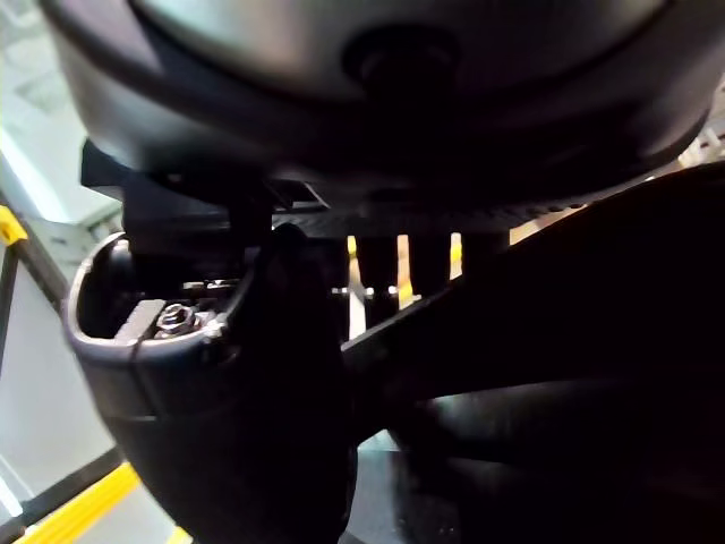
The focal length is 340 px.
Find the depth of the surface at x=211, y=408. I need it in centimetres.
6.0
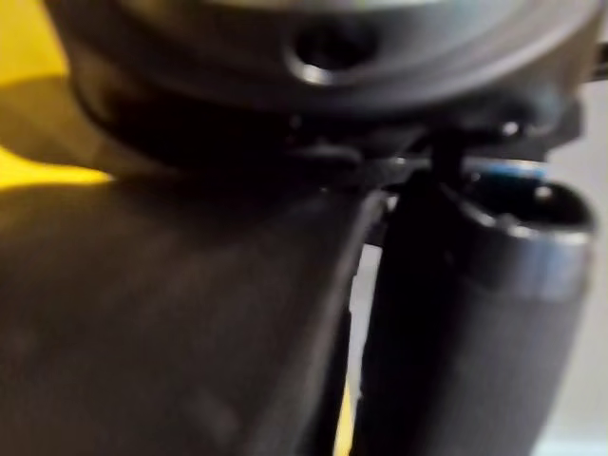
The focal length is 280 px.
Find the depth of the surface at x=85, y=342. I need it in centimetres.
4.0
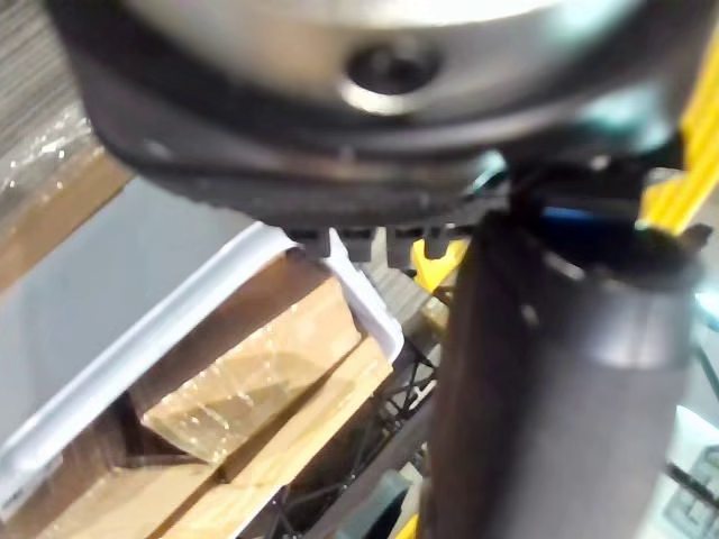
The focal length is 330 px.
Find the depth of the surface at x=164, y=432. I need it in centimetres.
30.3
